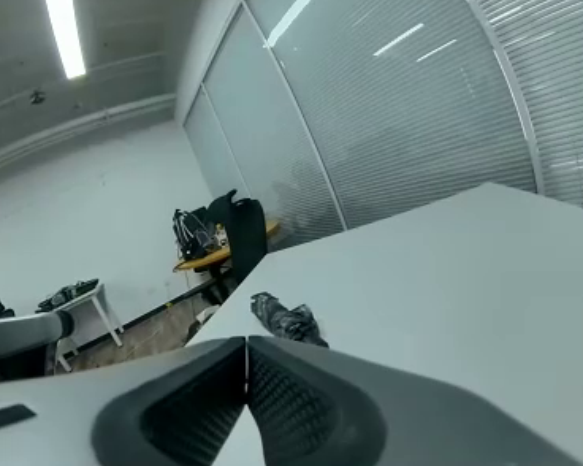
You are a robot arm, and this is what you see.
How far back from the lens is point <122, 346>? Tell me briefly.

It's roughly 7.2 ft from the lens.

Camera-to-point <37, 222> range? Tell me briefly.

6.5 ft or so.

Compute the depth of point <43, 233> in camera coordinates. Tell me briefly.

6.7 ft.

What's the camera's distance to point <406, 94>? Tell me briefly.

It's 3.1 ft away.

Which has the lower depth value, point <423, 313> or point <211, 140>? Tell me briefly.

Point <423, 313> is closest.

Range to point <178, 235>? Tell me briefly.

6.2 ft.

